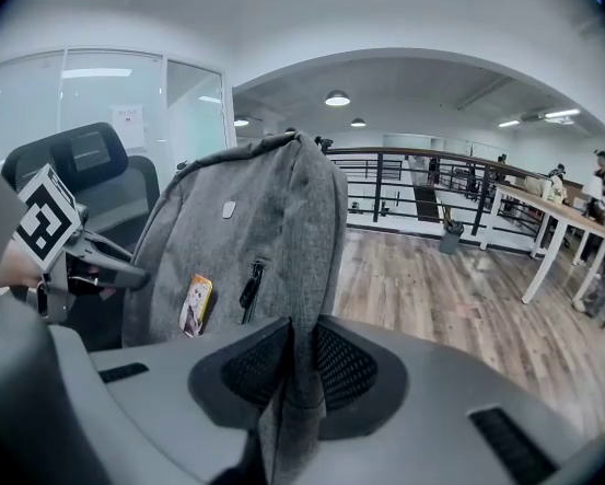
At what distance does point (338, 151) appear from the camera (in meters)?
1.856

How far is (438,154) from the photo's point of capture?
4.511ft

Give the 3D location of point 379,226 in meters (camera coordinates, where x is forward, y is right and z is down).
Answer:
(1.961, 0.966, -0.204)

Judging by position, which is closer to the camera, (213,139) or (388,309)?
(388,309)

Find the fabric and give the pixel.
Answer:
(294,373)

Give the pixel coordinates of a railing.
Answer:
[431,187]

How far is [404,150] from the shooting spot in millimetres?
1544

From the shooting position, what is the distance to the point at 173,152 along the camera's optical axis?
153.2 cm

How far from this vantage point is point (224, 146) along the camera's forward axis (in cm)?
220.3

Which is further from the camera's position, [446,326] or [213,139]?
[213,139]

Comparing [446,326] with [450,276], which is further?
[450,276]

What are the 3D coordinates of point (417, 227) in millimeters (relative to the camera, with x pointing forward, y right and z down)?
(1855, 1470, -189)

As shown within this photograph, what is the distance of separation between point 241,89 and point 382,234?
10.138ft

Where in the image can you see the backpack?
(240, 249)

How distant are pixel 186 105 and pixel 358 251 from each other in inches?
110.92

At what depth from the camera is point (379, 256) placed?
1.483m

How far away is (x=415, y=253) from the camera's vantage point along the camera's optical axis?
1468mm

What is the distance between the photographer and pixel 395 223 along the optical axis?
196.8 cm

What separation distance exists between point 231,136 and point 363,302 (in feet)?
9.240

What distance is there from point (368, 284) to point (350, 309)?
0.285 metres
